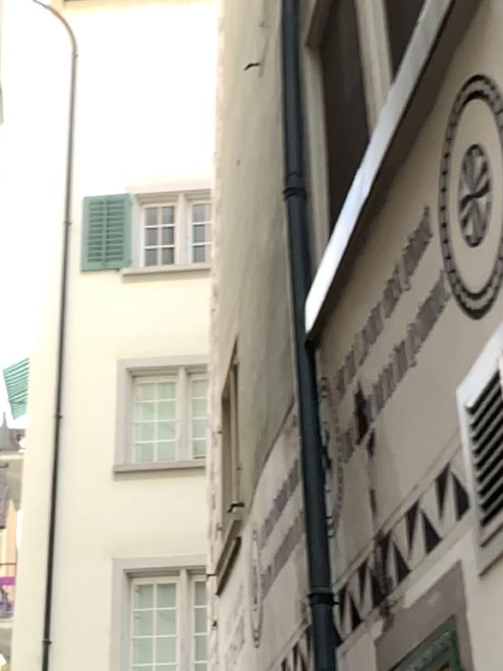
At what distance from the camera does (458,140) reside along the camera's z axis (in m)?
4.09

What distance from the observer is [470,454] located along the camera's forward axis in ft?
12.9

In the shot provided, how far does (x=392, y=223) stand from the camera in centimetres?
491

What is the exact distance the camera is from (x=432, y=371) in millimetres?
4422

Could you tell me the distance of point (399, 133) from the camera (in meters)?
4.78

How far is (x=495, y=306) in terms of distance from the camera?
3781mm
